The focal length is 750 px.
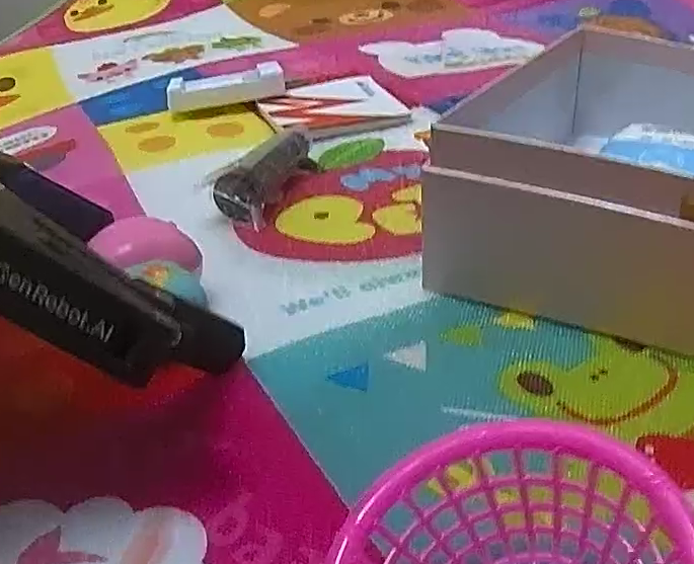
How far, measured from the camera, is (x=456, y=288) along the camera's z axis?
0.920ft

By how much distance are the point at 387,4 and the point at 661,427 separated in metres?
0.63

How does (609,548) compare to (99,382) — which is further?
(99,382)

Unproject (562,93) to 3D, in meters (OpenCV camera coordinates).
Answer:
(0.112, -0.105, 0.388)

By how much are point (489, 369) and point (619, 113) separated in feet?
0.76

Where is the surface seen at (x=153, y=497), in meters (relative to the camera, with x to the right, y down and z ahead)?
(-0.059, 0.060, 0.209)

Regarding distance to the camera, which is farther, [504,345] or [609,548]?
[504,345]

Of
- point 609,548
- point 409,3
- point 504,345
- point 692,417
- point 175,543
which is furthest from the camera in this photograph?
point 409,3

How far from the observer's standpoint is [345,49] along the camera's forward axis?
61.4 cm

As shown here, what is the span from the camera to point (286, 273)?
1.009ft

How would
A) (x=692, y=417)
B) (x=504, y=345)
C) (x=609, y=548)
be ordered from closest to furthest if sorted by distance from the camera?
(x=609, y=548) < (x=692, y=417) < (x=504, y=345)

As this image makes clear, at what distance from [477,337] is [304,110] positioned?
0.835 feet

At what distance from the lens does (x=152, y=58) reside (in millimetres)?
647

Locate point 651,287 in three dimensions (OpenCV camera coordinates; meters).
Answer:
(0.101, 0.000, 0.237)

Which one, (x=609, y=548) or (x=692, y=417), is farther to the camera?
(x=692, y=417)

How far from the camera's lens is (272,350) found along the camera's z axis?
0.26 meters

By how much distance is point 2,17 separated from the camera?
166.0 cm

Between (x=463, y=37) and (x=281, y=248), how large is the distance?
38.8 centimetres

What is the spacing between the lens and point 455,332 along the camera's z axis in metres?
0.26

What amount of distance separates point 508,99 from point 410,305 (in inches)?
4.13

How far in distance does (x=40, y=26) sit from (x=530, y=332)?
2.476ft

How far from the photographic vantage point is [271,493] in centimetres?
20.6

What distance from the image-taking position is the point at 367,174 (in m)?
0.39
